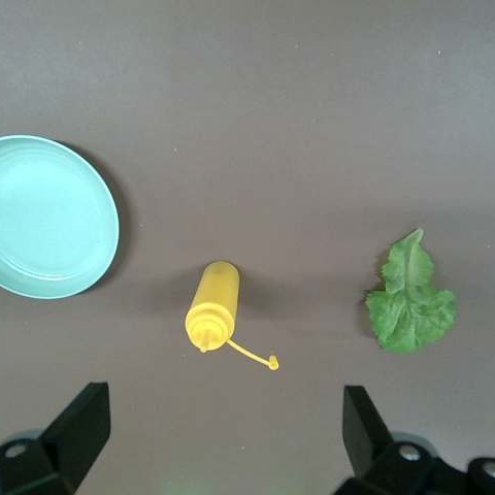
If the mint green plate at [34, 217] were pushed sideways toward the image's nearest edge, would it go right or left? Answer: left
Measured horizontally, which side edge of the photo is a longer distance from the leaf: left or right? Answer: left
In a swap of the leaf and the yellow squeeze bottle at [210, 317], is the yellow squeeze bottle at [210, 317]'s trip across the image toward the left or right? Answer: right
